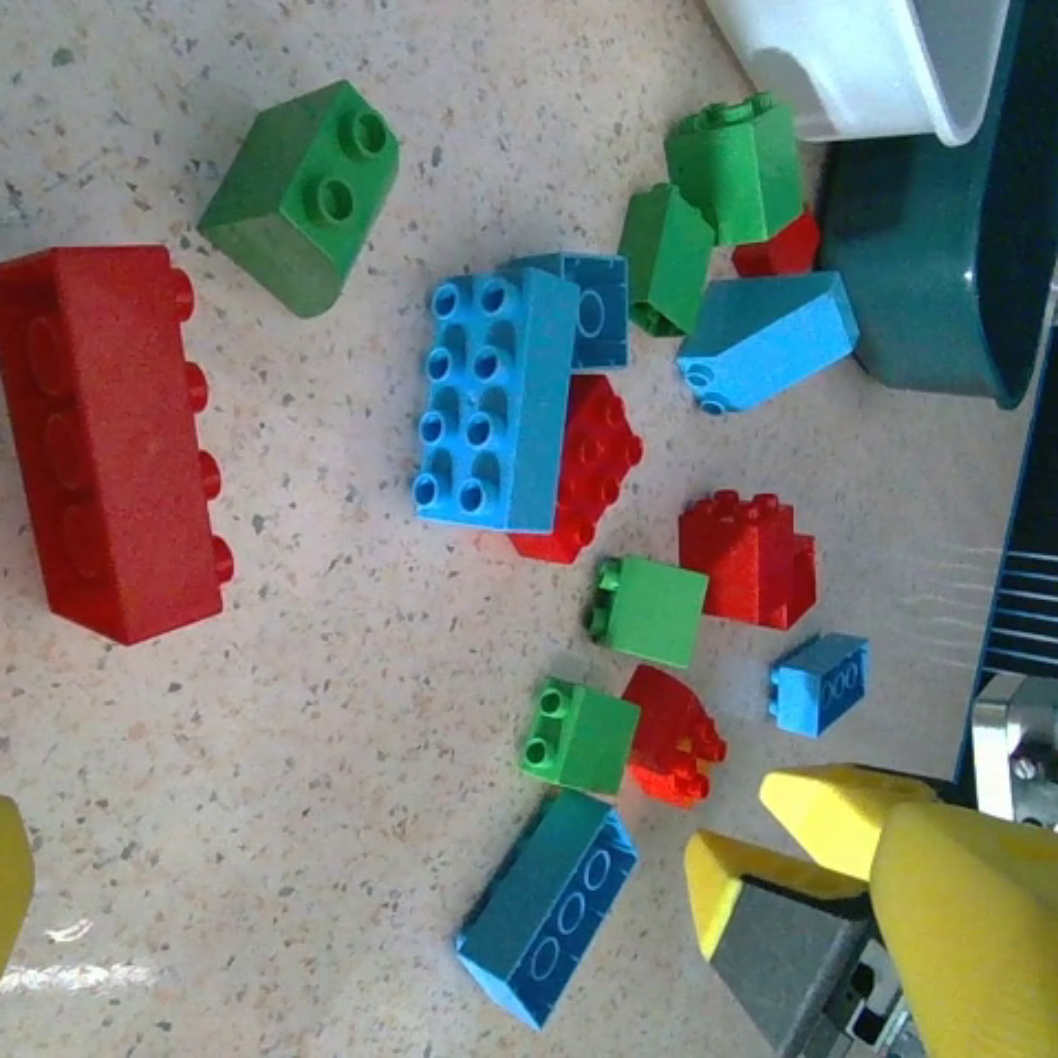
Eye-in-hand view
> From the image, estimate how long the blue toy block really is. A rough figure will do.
6 cm.
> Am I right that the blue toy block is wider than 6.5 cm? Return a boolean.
False
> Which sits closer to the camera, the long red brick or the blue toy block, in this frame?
The long red brick.
